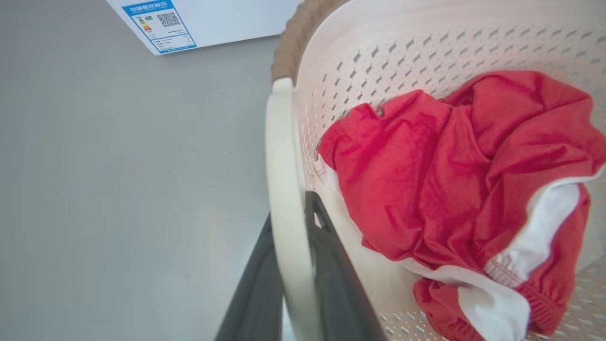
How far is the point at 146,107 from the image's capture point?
23.7 centimetres

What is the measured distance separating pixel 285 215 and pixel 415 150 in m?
0.174

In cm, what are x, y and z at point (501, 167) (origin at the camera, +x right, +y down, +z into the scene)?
(14.0, 0.4, 15.9)

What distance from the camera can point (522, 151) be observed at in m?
0.154

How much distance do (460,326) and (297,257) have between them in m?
0.143

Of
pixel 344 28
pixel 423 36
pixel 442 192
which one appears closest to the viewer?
pixel 344 28

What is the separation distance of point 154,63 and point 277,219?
0.862 ft

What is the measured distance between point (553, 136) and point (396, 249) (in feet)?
0.445

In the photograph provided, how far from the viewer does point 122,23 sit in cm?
25.2

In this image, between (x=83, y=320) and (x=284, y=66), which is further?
(x=83, y=320)

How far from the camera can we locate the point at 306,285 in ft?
0.206

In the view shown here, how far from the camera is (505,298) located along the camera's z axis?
0.402 feet

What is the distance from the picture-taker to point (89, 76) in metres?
0.244

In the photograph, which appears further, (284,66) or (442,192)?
(442,192)

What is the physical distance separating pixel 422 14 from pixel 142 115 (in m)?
0.258

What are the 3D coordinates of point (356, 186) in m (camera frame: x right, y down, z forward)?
(0.049, 0.021, 0.206)

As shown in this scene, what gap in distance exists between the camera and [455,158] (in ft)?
0.601

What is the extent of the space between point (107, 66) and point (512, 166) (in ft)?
1.254

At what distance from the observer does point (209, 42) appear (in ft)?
0.745

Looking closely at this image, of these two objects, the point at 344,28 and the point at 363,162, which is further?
the point at 363,162

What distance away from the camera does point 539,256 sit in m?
0.137

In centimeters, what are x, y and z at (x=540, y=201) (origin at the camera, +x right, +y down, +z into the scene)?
(14.2, 2.3, 13.2)

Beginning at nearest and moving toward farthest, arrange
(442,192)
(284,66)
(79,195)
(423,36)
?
(284,66) → (423,36) → (442,192) → (79,195)
